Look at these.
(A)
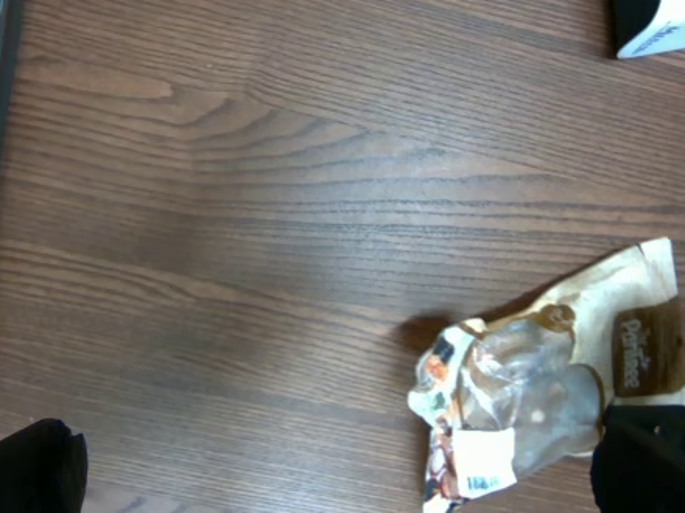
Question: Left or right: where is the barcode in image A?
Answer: right

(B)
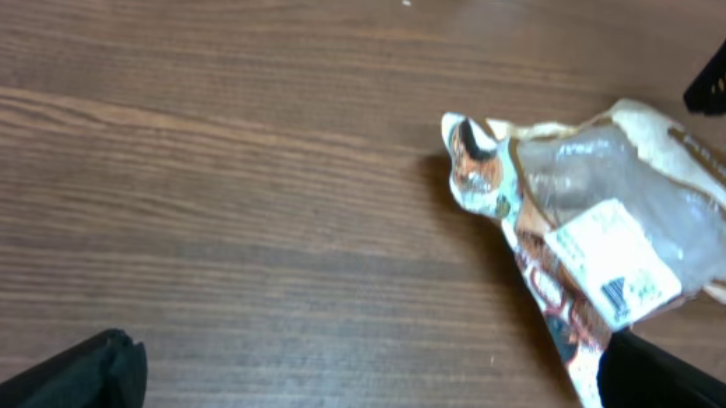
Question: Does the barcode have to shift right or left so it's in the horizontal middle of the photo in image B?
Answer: left

